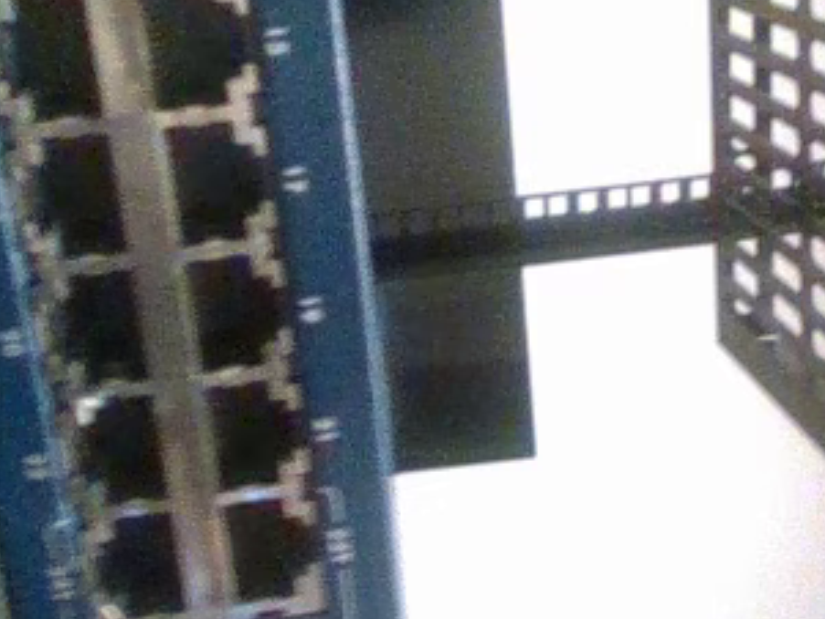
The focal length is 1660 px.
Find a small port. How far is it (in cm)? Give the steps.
Location: (239, 313)
Opposite edges: (228, 257), (246, 365)
Apparent span = sqrt((246 - 228)^2 + (365 - 257)^2) = 109 px
True span ≈ 1.2 cm
Depth = focal length * true span / apparent span = 1660 * 1.2 / 109 = 18.3 cm
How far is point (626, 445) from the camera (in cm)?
302.0
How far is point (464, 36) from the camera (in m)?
2.254
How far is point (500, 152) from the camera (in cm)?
235.2
